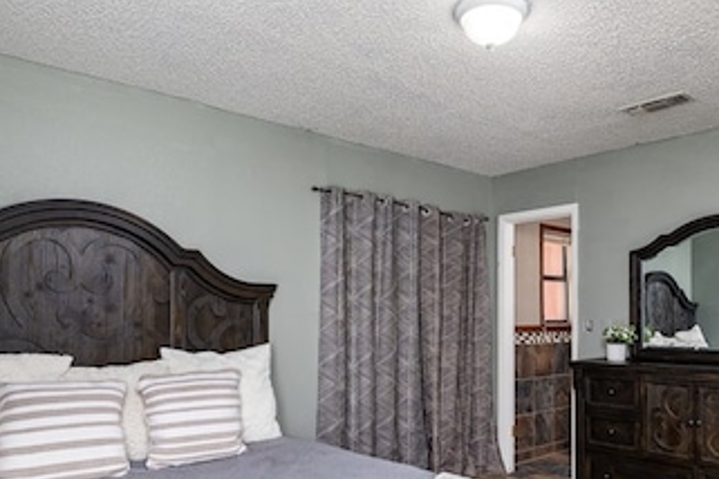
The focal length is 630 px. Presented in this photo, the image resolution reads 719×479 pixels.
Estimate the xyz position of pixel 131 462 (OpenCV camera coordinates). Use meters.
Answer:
(-0.92, 0.91, 2.53)

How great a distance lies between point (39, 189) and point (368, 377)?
2.12 meters

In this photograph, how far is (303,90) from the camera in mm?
3319

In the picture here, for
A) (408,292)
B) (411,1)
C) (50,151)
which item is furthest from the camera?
(408,292)

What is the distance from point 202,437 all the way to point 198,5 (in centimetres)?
167

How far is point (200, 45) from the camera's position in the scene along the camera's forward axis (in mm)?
2844

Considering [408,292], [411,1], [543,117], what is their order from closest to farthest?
[411,1] → [543,117] → [408,292]

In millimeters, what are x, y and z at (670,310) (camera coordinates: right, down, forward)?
(2000, 456, 3842)

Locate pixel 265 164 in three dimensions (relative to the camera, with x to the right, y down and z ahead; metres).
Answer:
(-0.54, -0.42, 3.81)

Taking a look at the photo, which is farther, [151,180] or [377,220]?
[377,220]

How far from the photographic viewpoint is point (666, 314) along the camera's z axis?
12.7 feet

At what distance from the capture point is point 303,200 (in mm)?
3949

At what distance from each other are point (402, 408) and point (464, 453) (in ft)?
2.53

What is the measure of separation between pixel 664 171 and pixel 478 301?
159 cm

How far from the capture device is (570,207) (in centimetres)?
453

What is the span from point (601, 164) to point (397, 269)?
5.28 ft

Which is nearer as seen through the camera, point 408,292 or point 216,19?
point 216,19

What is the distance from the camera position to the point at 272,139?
386 cm

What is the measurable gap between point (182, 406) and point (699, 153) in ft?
10.9

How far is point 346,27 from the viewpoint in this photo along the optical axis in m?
2.63

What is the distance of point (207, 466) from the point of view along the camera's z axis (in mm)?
2437

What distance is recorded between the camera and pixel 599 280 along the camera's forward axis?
428cm

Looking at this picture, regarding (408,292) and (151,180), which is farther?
(408,292)
